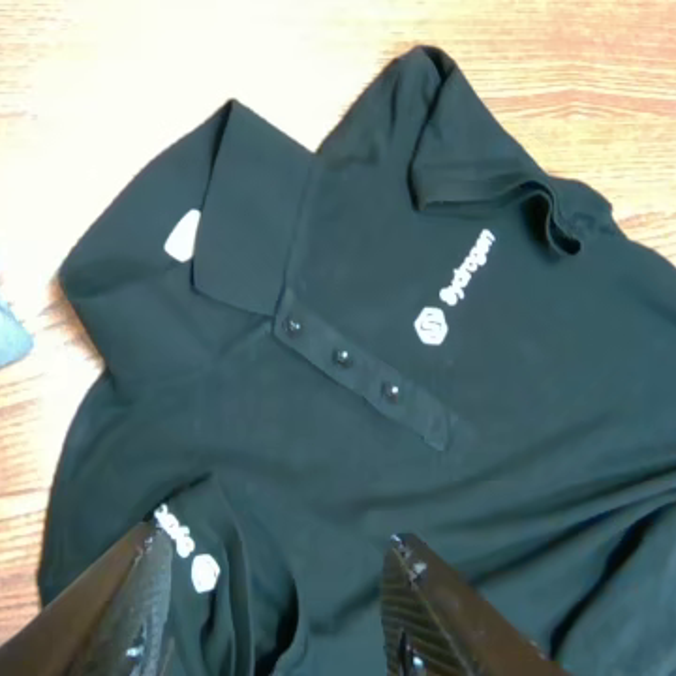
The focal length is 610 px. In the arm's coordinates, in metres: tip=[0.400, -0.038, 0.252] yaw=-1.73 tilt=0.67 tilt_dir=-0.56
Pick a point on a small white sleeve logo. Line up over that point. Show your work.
Small white sleeve logo: pixel (430, 322)
Where the gripper would land: (141, 466)
Gap right in the image ~ 0.178 m
Gap up in the image ~ 0.090 m
Image right, in the arm's axes = (cos(yaw), sin(yaw)) = (cos(-1.73), sin(-1.73)) = (-0.159, -0.987)
Image up, in the arm's axes = (-sin(yaw), cos(yaw)) = (0.987, -0.159)
Move = gap right * image right + gap up * image up = 0.178 * (-0.159, -0.987) + 0.090 * (0.987, -0.159) = (0.061, -0.190) m
Goal = tip + move = (0.400, -0.038) + (0.061, -0.190) = (0.461, -0.228) m
Length of the move = sqrt(0.061**2 + (-0.190)**2) = 0.200 m
Already lined up (within 0.02 m)? 0.200 >= 0.02, so no
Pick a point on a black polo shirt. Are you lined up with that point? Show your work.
Black polo shirt: pixel (417, 363)
Where the gripper would land: (141, 466)
Gap right in the image ~ 0.169 m
Gap up in the image ~ 0.064 m
Image right, in the arm's axes = (cos(yaw), sin(yaw)) = (cos(-1.73), sin(-1.73)) = (-0.159, -0.987)
Image up, in the arm's axes = (-sin(yaw), cos(yaw)) = (0.987, -0.159)
Move = gap right * image right + gap up * image up = 0.169 * (-0.159, -0.987) + 0.064 * (0.987, -0.159) = (0.036, -0.177) m
Goal = tip + move = (0.400, -0.038) + (0.036, -0.177) = (0.436, -0.215) m
Length of the move = sqrt(0.036**2 + (-0.177)**2) = 0.181 m
Lined up (within 0.02 m)? 0.181 >= 0.02, so no
